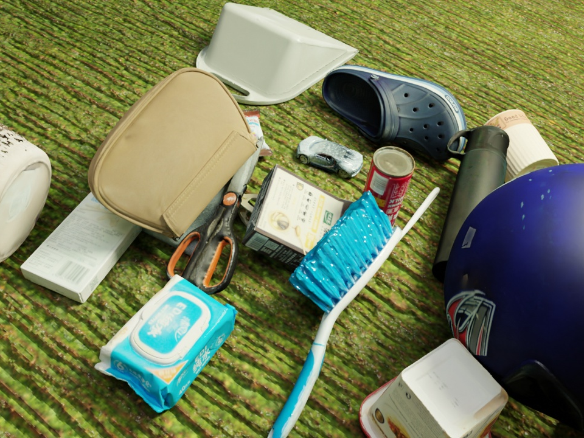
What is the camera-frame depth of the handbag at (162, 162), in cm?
69.0
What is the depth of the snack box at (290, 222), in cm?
72.4
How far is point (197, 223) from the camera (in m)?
0.73
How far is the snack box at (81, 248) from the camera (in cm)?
70.4
